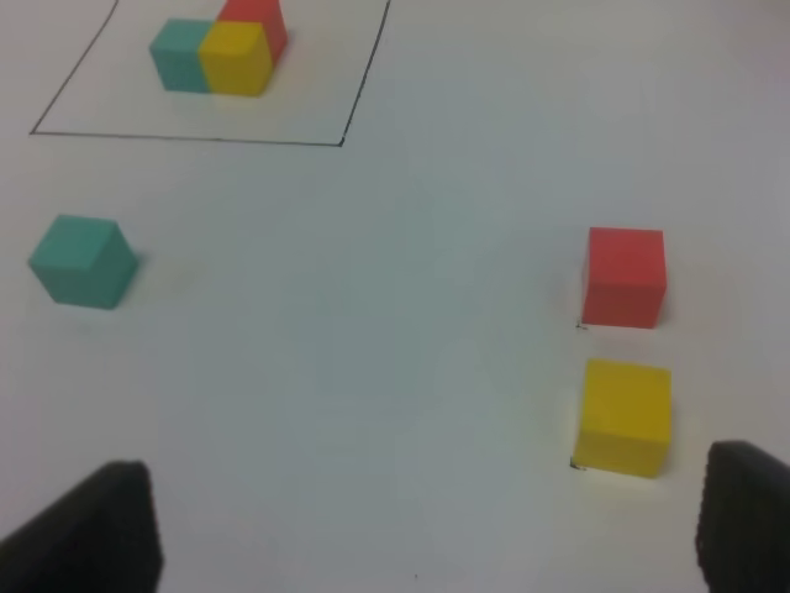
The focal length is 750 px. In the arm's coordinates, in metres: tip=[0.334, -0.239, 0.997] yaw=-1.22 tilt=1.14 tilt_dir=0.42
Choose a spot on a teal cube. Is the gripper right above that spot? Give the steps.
Teal cube: at (82, 261)
Spot straight below the gripper: below the picture
Error right in the picture ≈ -0.205 m
Error up in the picture ≈ 0.261 m
Picture right, in the arm's axes = (cos(yaw), sin(yaw)) = (cos(-1.22), sin(-1.22)) = (0.344, -0.939)
Picture up, in the arm's axes = (-sin(yaw), cos(yaw)) = (0.939, 0.344)
Move = error right × picture right + error up × picture up = -0.205 × (0.344, -0.939) + 0.261 × (0.939, 0.344) = (0.175, 0.282) m
New position = tip + move = (0.334, -0.239) + (0.175, 0.282) = (0.509, 0.043) m
Length of the move = √(0.175² + 0.282²) = 0.332 m
Lined up (within 0.02 m)? 0.332 ≥ 0.02, so no
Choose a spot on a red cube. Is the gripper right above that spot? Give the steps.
Red cube: at (626, 277)
Spot straight below the gripper: below the picture
Error right in the picture ≈ 0.103 m
Error up in the picture ≈ 0.219 m
Picture right, in the arm's axes = (cos(yaw), sin(yaw)) = (cos(-1.22), sin(-1.22)) = (0.344, -0.939)
Picture up, in the arm's axes = (-sin(yaw), cos(yaw)) = (0.939, 0.344)
Move = error right × picture right + error up × picture up = 0.103 × (0.344, -0.939) + 0.219 × (0.939, 0.344) = (0.241, -0.021) m
New position = tip + move = (0.334, -0.239) + (0.241, -0.021) = (0.575, -0.260) m
Length of the move = √(0.241² + (-0.021)²) = 0.242 m
Lined up (within 0.02 m)? 0.242 ≥ 0.02, so no
